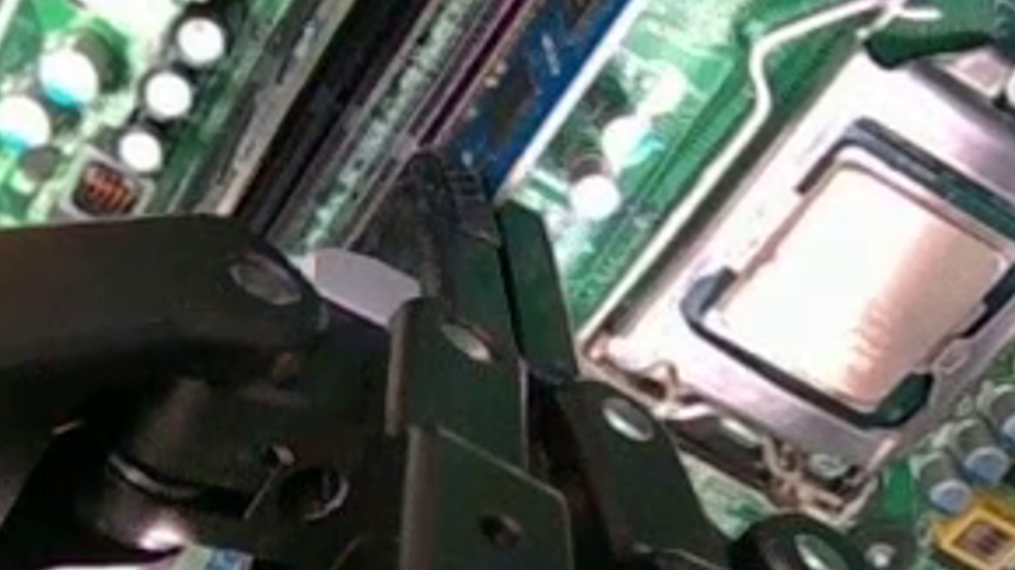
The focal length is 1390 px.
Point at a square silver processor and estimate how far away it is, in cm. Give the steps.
Position in the image: (911, 267)
Endpoints: (788, 375), (940, 202)
Size in the image = sqrt((940 - 788)**2 + (375 - 202)**2) = 230 px
Real size ~ 3.2 cm
Distance = focal length * real size / size in the image = 1390 * 3.2 / 230 = 19.3 cm
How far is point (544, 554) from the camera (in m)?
0.096
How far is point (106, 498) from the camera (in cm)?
11.3
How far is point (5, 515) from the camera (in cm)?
10.8
